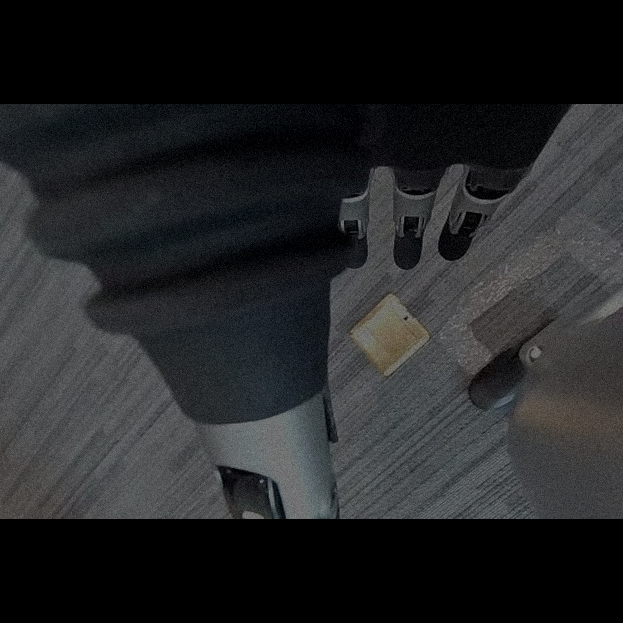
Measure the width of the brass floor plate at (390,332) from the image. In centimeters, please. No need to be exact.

Approx. 11 cm.

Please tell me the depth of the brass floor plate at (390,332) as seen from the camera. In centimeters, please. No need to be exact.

Approx. 61 cm.

